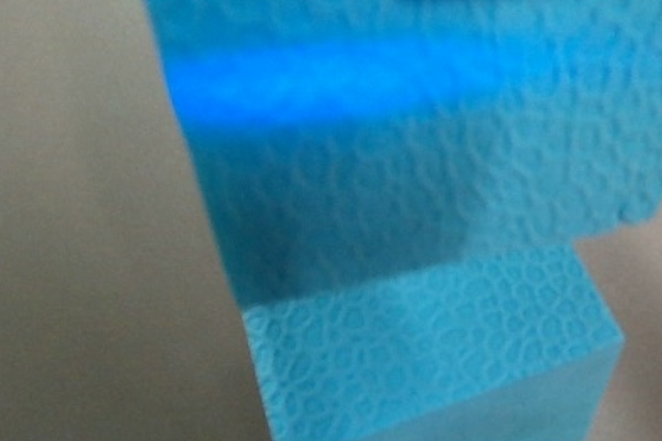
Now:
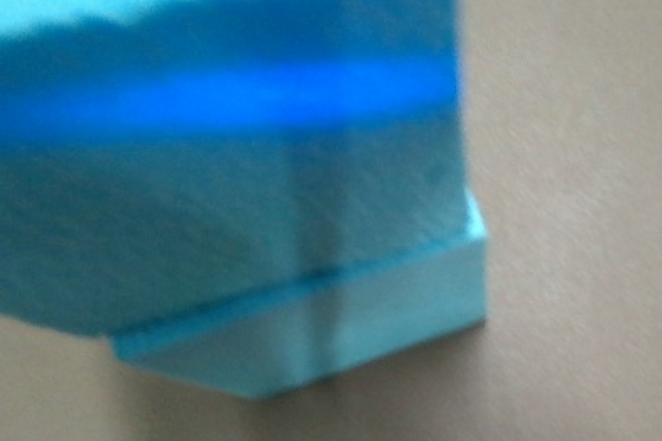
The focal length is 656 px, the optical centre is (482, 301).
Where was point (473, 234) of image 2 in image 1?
[613, 339]
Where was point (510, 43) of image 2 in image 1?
hidden
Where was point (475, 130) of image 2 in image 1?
hidden
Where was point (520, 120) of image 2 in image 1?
hidden
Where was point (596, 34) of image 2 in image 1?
hidden
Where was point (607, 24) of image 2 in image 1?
hidden
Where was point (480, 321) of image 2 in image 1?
out of view
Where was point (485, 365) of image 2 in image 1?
out of view
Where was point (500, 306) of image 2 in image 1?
out of view
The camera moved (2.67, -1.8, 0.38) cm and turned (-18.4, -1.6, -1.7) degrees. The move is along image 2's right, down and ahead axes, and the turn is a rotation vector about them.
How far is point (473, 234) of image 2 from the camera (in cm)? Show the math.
Same point in image 1: (613, 339)
Lens distortion: small
Without the rotation = (613, 339) rotated by (18.4, 1.6, 1.7) degrees = (639, 128)
Disparity in x = 639 - 473 = 166 px
Pixels from centre = 639 - 482 = 157 px
Depth = (focal length * move right - pixels from centre * move ahead) / disparity = (656 * 2.67 - 157 * 0.38) / 166 = (1751.52 - 59.66) / 166 = 1691.86 / 166 = 10.2 cm
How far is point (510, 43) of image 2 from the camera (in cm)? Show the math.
Same point in image 1: hidden, so can't triangulate
Depth ~ 17.9 cm
